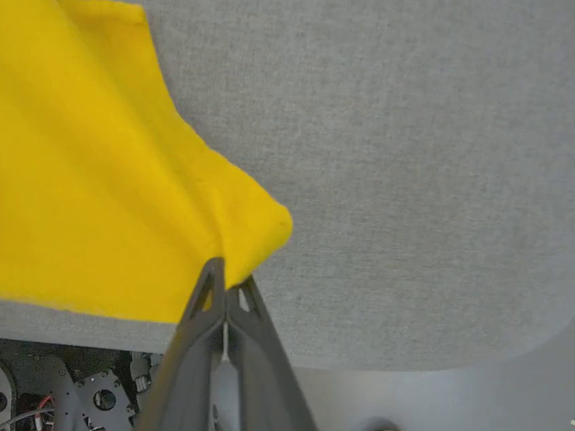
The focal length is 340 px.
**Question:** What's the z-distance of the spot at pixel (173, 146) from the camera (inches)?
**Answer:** Roughly 5.7 inches from the viewpoint.

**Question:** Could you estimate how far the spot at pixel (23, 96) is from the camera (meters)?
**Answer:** The camera is 0.128 meters from the spot at pixel (23, 96).

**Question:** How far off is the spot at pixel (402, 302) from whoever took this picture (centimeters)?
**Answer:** Maybe 19.2 centimeters.

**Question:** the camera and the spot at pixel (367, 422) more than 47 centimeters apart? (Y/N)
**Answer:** Y

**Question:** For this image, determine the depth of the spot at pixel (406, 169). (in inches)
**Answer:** The camera is 7.1 inches from the spot at pixel (406, 169).

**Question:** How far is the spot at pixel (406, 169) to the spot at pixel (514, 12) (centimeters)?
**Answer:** Approximately 9.4 centimeters.

